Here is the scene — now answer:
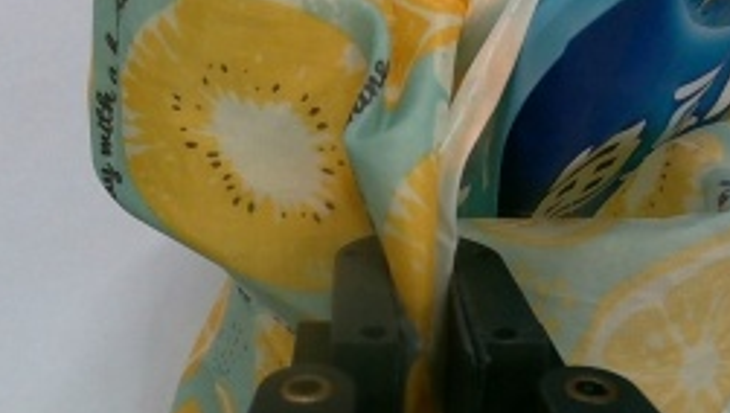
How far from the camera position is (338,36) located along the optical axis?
0.094m

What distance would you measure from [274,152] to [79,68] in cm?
21.8

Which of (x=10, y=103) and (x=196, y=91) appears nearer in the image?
(x=196, y=91)

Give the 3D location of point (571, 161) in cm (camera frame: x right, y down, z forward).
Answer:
(4.7, -1.0, 14.7)

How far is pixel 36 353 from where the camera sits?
236 millimetres

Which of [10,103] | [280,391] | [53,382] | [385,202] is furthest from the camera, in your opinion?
[10,103]

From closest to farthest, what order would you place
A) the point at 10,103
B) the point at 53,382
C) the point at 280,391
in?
the point at 280,391, the point at 53,382, the point at 10,103

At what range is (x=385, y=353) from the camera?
77 millimetres

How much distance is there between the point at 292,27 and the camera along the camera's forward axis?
3.71 inches

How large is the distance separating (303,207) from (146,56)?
1.32 inches

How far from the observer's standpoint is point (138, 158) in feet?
0.336

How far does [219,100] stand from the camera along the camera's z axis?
9.8cm

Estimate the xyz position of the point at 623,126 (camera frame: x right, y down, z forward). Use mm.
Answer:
(60, -18, 149)

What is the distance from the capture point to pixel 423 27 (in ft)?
0.309

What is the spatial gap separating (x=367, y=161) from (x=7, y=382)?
207 mm

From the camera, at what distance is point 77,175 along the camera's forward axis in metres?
0.263

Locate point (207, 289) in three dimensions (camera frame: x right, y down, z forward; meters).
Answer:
(-0.065, 0.035, 0.260)

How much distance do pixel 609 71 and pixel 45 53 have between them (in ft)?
0.800

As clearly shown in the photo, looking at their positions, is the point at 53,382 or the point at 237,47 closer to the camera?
the point at 237,47

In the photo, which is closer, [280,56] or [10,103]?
[280,56]

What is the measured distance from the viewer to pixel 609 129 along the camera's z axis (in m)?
0.146
